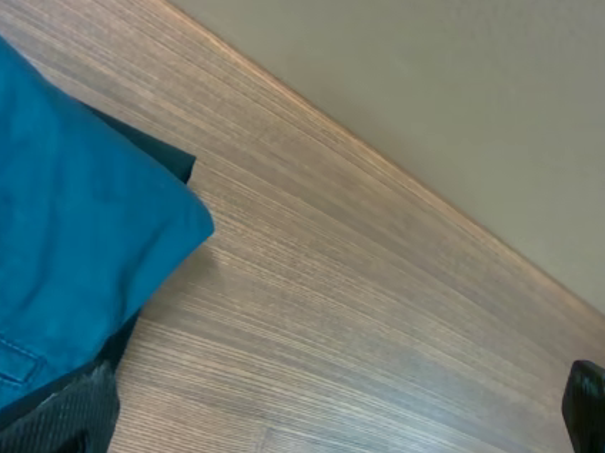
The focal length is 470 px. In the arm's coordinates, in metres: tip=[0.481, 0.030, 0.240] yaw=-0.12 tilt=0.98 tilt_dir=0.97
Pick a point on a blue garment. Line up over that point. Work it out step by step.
Blue garment: pixel (3, 220)
Spot straight below the gripper: (113, 391)
Error right in the image ≈ -0.074 m
Error up in the image ≈ 0.072 m
Image right, in the arm's axes = (cos(yaw), sin(yaw)) = (cos(-0.12), sin(-0.12)) = (0.993, -0.120)
Image up, in the arm's axes = (-sin(yaw), cos(yaw)) = (0.120, 0.993)
Move = error right × image right + error up × image up = -0.074 × (0.993, -0.120) + 0.072 × (0.120, 0.993) = (-0.065, 0.080) m
Goal = tip + move = (0.481, 0.030) + (-0.065, 0.080) = (0.416, 0.110) m
Distance to move = √((-0.065)² + 0.080²) = 0.103 m
Lined up already (within 0.02 m)? 0.103 ≥ 0.02, so no
